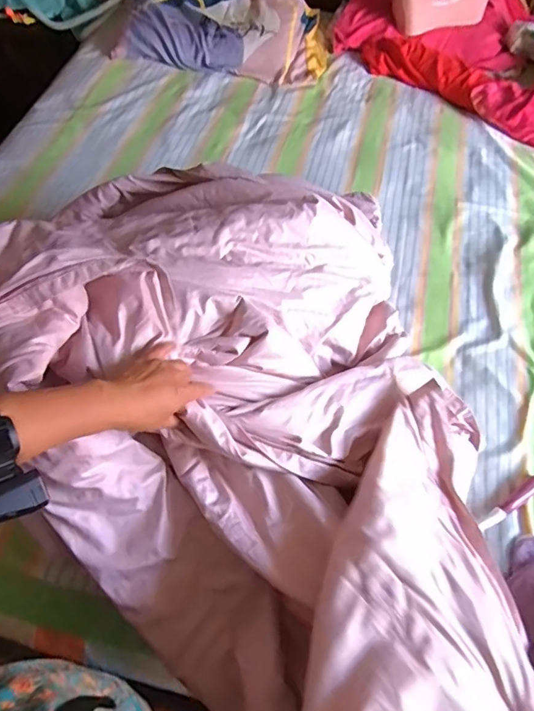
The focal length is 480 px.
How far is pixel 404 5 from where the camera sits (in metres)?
1.451

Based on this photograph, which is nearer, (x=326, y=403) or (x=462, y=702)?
(x=462, y=702)

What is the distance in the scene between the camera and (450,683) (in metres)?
0.450

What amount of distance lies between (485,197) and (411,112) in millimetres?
381

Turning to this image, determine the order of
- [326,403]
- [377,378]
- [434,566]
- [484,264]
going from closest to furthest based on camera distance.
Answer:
[434,566] < [326,403] < [377,378] < [484,264]

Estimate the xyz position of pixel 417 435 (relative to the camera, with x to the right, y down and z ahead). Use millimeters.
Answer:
(214, 114, 686)

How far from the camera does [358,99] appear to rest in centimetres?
141.8

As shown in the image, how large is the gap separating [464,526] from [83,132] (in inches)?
51.26

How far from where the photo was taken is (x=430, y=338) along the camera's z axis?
3.161ft

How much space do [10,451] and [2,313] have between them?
222 millimetres

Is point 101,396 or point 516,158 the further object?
point 516,158

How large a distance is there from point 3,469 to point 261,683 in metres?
0.377

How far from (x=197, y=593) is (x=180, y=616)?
0.033 m

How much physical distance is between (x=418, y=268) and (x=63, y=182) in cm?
88.7

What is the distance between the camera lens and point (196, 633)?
1.946 ft

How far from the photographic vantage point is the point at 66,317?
0.565 m

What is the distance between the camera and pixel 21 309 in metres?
0.557

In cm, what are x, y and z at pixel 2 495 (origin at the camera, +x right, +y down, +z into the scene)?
(-21.8, 11.5, 38.8)

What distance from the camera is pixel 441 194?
1204 millimetres

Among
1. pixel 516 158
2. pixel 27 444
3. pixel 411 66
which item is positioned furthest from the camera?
pixel 411 66

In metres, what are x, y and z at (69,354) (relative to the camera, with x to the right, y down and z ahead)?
(-0.242, -0.002, 0.576)

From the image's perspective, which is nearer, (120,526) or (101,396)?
(101,396)

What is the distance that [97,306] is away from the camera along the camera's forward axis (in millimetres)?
602
